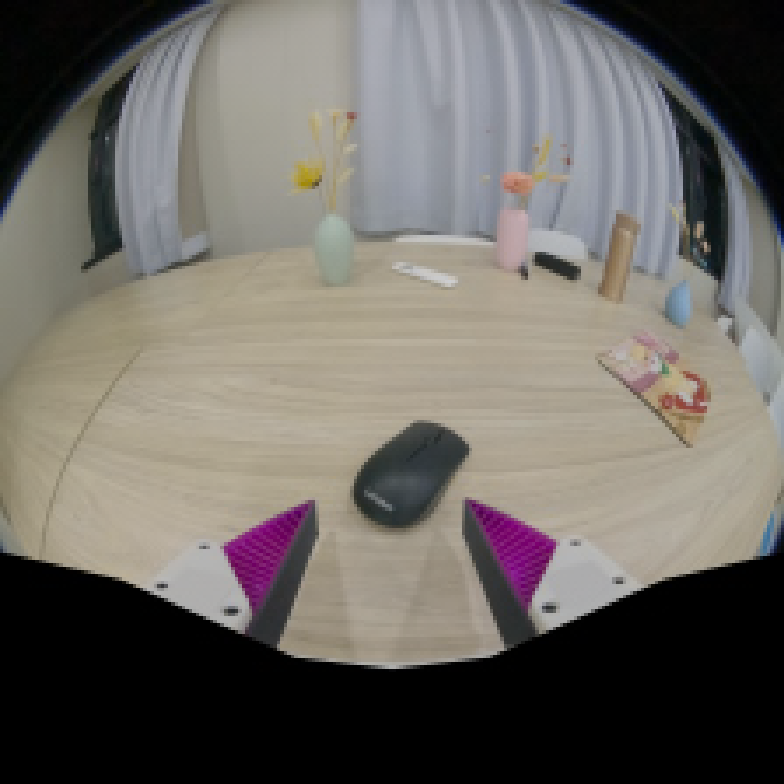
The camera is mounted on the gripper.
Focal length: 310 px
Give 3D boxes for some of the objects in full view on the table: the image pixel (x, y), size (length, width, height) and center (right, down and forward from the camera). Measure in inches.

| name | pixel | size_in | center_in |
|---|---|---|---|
| black computer mouse | [404, 481] | [3.7, 2.2, 1.2] | [0.6, 2.5, 9.0] |

